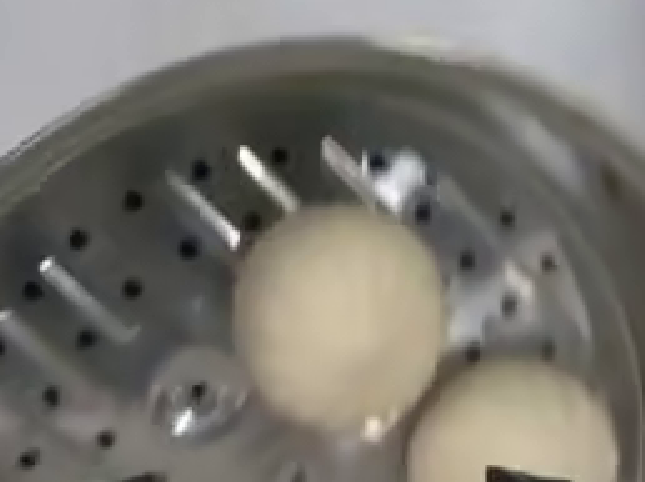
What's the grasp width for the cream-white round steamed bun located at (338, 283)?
6.8 cm or so.

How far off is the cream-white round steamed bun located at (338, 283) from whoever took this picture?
25.2 cm.

